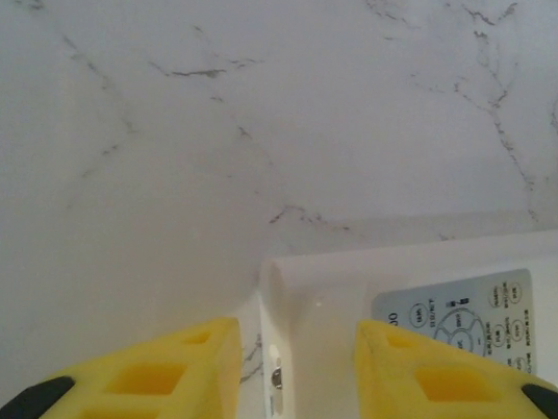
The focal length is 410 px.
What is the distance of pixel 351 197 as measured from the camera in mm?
116

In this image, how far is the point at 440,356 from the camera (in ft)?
0.232

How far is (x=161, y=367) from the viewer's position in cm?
7.1

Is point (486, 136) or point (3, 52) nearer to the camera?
point (3, 52)

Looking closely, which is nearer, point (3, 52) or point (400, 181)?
point (3, 52)

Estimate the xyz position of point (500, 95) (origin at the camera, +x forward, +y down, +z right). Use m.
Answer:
(0.146, -0.042, 0.082)

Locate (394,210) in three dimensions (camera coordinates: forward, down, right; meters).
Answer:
(0.122, 0.000, 0.035)

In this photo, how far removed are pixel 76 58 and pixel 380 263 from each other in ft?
0.272

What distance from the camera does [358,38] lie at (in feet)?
0.393

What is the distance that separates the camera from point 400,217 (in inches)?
4.85

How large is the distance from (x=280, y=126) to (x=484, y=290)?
7.3 centimetres

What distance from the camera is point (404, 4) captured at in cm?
12.8

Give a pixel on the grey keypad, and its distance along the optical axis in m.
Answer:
(463, 320), 0.108 m

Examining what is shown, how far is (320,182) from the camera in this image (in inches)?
4.40

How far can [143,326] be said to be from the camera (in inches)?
3.58

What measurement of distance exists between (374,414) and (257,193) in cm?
5.6

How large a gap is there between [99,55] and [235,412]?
0.084 metres

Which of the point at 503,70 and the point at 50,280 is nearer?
the point at 50,280
